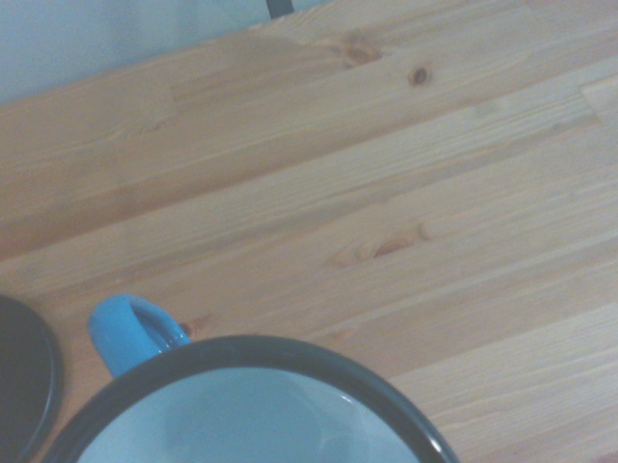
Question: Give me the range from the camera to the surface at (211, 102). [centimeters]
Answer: about 55.4 cm

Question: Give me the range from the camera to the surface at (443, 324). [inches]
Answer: about 17.6 in

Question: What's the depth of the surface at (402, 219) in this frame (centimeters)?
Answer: about 48.6 cm

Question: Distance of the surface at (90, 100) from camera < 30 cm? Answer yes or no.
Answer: no

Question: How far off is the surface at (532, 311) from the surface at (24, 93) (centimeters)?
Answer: about 86.4 cm

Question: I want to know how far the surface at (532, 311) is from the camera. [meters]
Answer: about 0.446 m

